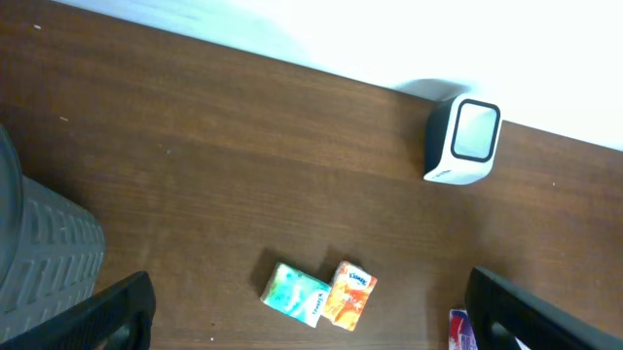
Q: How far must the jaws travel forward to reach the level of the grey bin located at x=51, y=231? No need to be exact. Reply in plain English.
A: 0.11 meters or so.
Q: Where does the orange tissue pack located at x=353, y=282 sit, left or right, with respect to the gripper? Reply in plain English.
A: For the orange tissue pack located at x=353, y=282, it's right.
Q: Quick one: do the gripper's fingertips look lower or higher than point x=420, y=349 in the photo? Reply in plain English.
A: In the photo, the gripper's fingertips appear higher than point x=420, y=349.
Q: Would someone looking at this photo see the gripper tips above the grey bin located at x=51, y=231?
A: No.
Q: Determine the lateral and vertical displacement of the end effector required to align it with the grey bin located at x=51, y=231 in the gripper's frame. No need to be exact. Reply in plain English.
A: The sideways and vertical offset from the gripper's axis to the grey bin located at x=51, y=231 is 0.18 meters left and 0.06 meters down.
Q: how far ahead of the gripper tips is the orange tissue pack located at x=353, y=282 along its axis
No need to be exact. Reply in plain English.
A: About 0.24 meters.
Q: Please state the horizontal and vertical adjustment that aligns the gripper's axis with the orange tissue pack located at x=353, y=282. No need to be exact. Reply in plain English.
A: To center the orange tissue pack located at x=353, y=282 on the tool axis, the gripper moves 0.05 meters right and 0.24 meters down.
